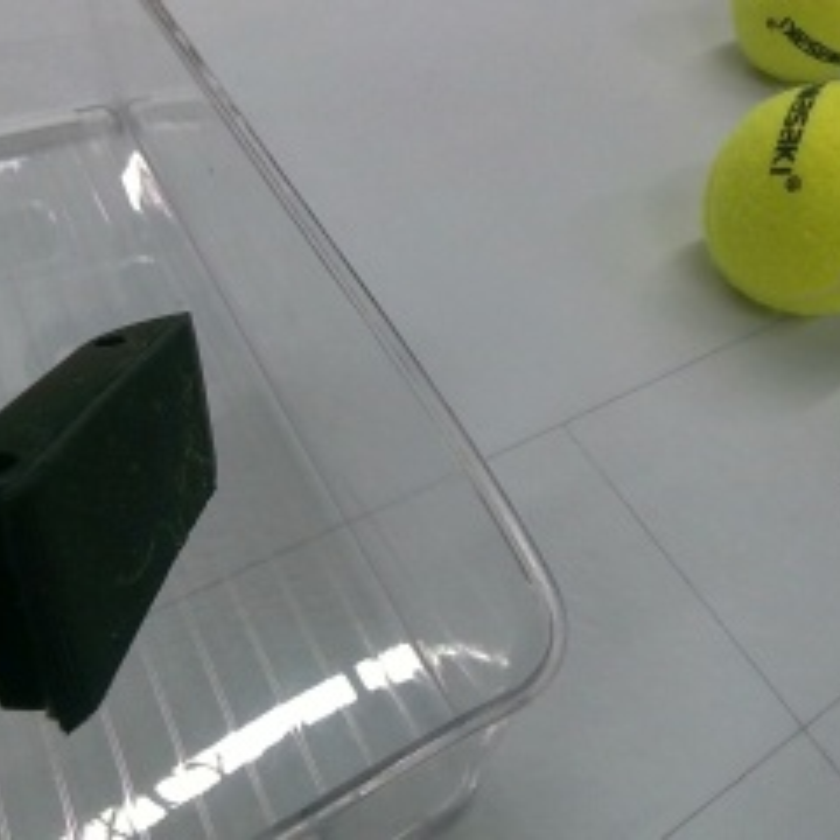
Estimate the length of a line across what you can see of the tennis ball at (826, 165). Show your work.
True size ≈ 6.1 cm
Opposite edges: (826, 85), (826, 313)
Apparent size = 313 − 85 = 228 px
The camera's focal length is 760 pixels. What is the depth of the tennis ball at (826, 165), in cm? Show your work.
Depth = focal length × true size / apparent size = 760 × 6.1 / 228 = 20.3 cm
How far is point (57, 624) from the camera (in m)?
0.066
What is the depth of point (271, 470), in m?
0.181
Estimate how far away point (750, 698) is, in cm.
16.3
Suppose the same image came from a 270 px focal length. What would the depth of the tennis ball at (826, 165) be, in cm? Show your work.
Depth = focal length × true size / apparent size = 270 × 6.1 / 228 = 7.2 cm
